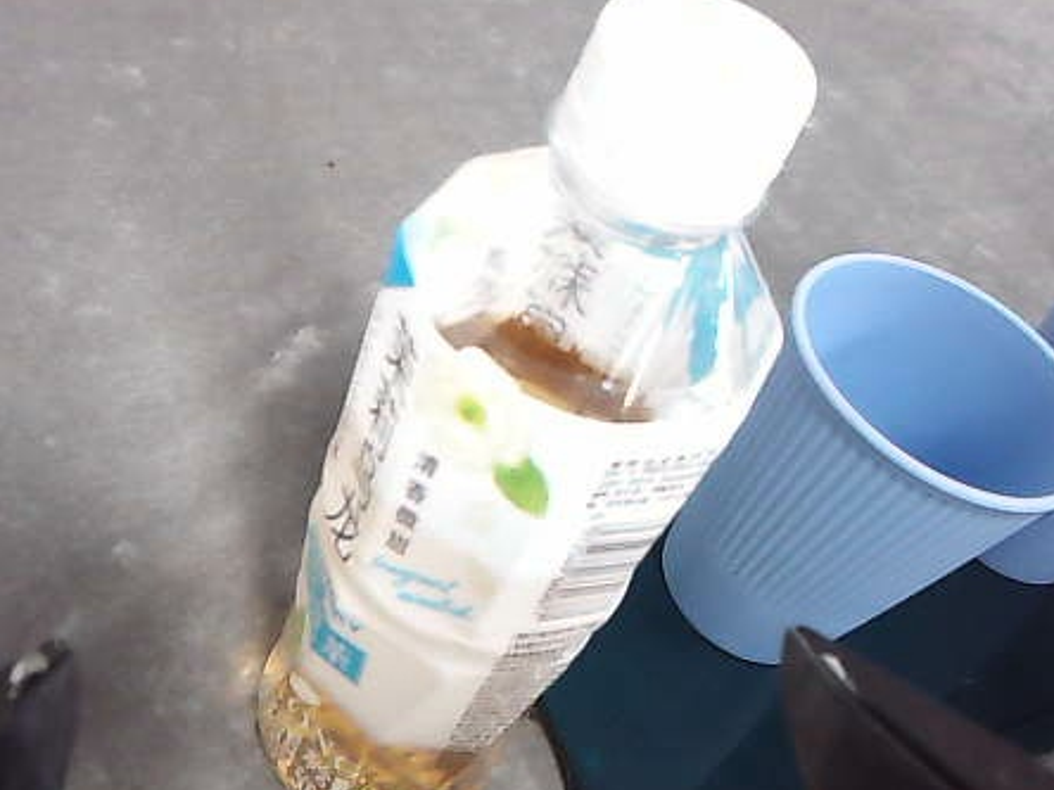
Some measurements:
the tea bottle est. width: 0.057 m
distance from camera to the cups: 0.247 m
